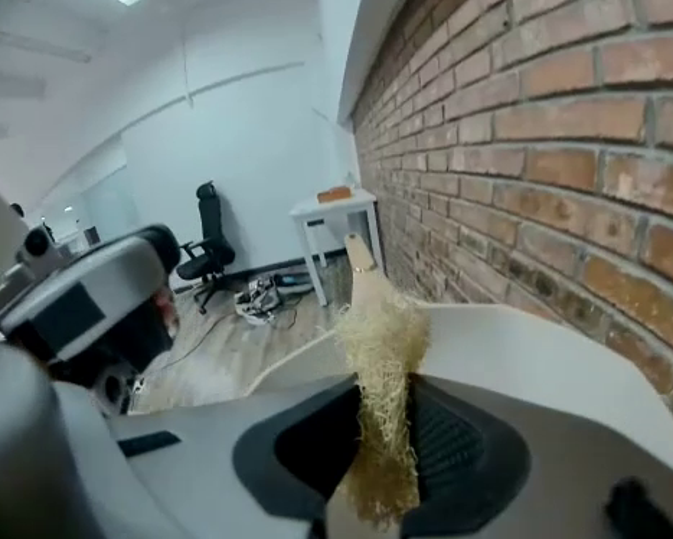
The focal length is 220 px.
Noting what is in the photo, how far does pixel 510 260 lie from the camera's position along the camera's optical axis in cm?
30.2

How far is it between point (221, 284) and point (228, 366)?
1.288 m

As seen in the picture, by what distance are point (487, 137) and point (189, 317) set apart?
2661mm

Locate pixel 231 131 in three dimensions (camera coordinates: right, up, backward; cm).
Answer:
(-111.9, 137.0, -196.1)

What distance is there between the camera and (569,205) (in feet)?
0.537

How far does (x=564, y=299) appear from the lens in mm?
196

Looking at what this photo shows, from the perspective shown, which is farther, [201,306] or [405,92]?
[201,306]

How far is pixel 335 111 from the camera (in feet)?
5.389

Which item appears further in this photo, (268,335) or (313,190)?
(313,190)

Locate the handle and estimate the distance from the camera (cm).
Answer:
[356,254], 29.7 cm

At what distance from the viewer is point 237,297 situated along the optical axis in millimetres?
1943

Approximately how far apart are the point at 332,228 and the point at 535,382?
7.607 ft

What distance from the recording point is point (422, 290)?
2.848ft

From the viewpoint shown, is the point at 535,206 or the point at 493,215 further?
the point at 493,215

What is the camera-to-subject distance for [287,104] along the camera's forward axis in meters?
1.883

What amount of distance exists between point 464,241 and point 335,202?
1220 mm

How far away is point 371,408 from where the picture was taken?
0.089 metres

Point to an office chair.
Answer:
[208,238]

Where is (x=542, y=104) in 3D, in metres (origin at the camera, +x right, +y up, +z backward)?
(0.249, 0.216, -0.156)
